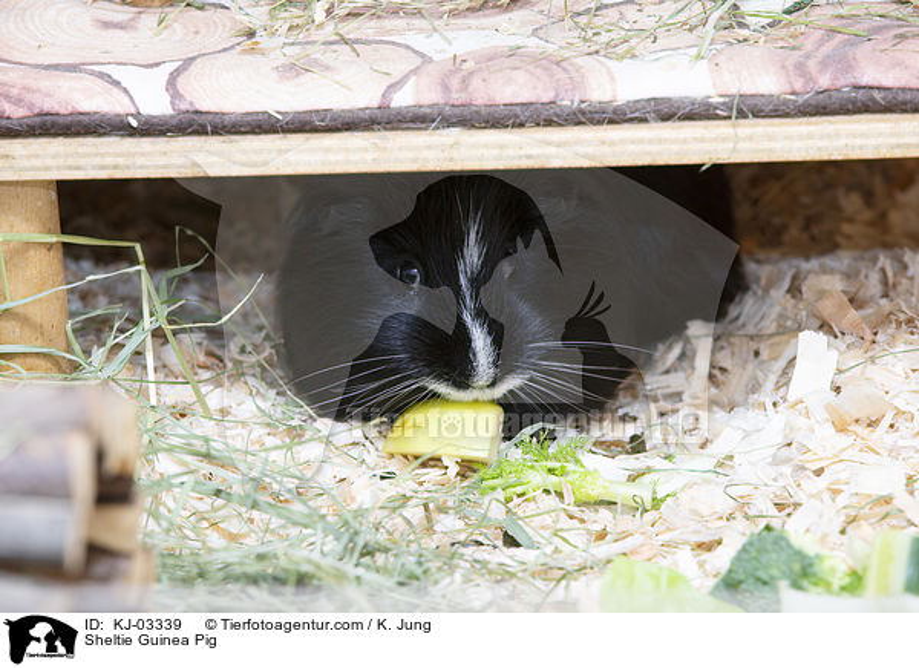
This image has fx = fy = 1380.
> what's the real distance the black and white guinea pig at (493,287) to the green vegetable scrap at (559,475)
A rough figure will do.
Roughly 7cm.
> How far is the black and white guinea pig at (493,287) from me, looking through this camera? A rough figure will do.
49cm from the camera.
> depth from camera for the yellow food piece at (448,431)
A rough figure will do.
50cm from the camera.
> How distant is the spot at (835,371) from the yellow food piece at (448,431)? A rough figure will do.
Somewhere around 15cm.
